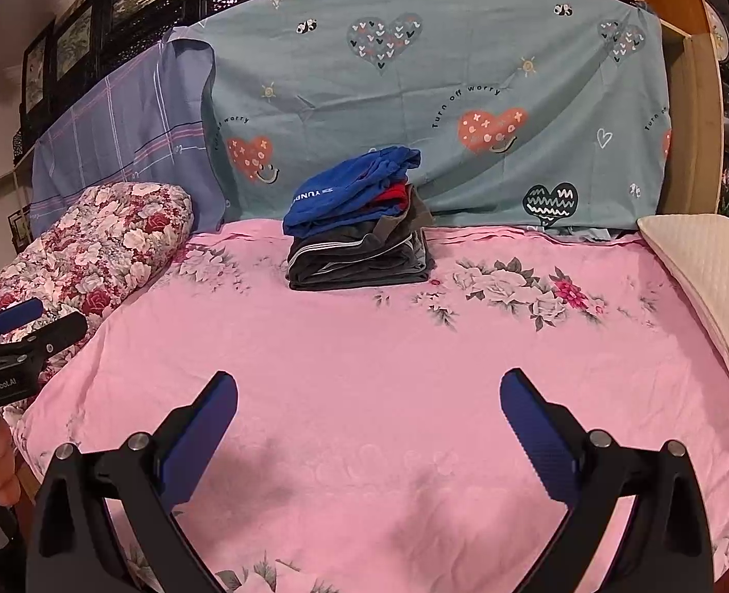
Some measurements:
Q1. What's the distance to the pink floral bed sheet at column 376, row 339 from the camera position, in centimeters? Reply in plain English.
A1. Along the camera's viewing axis, the pink floral bed sheet at column 376, row 339 is 44.0 cm out.

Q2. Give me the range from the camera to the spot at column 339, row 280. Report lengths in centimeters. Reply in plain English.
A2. From where the picture was taken, the spot at column 339, row 280 is about 54.2 cm away.

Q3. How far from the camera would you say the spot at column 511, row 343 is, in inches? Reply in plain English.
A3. The estimated depth of the spot at column 511, row 343 from the camera is 15.7 in.

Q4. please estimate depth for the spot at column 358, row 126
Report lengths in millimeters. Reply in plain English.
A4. Relative to the camera, the spot at column 358, row 126 sits at a depth of 635 mm.

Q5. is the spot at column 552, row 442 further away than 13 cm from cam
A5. nope

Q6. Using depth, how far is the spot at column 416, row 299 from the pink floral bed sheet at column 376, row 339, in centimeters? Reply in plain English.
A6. The straight-line distance between the spot at column 416, row 299 and the pink floral bed sheet at column 376, row 339 is 10.8 cm.

